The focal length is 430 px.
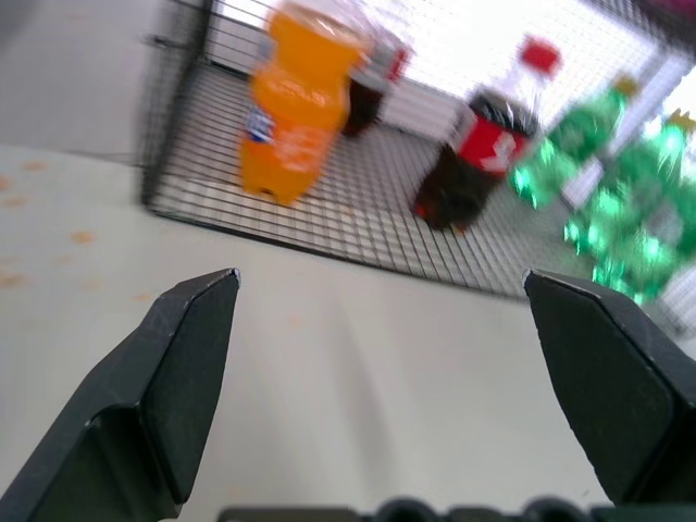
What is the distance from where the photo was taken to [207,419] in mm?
80

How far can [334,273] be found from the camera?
29.8 cm

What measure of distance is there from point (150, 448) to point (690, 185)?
18.47 inches

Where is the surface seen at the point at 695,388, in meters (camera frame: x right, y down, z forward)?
(0.049, 0.018, 0.060)

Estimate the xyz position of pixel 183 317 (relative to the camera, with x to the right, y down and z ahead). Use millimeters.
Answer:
(-28, 9, 72)

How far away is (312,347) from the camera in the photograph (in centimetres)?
23.7

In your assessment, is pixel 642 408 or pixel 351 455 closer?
pixel 642 408

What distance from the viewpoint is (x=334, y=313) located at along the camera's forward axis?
266 millimetres

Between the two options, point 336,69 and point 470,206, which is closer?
point 336,69

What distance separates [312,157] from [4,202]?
0.602 ft

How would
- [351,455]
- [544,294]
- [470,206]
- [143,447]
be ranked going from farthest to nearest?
[470,206] > [351,455] > [544,294] > [143,447]

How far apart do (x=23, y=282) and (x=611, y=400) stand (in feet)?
0.773

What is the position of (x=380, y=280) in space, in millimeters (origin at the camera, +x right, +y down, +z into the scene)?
(23, 13, 315)

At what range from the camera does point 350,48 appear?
10.16 inches

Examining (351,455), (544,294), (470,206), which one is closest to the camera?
(544,294)

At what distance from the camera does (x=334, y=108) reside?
0.283 m

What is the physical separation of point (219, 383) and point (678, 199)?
44.2 centimetres

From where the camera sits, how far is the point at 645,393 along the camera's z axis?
0.064 m

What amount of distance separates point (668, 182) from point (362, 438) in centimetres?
38.2

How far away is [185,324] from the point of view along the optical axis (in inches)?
2.82

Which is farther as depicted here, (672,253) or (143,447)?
(672,253)

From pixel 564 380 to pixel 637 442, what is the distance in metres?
0.021

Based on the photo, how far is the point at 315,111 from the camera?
0.278 meters
